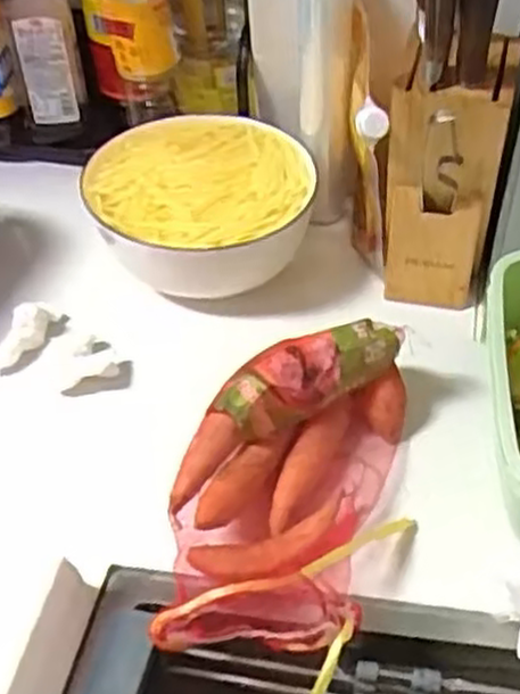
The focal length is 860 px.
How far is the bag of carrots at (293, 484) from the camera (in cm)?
59.1
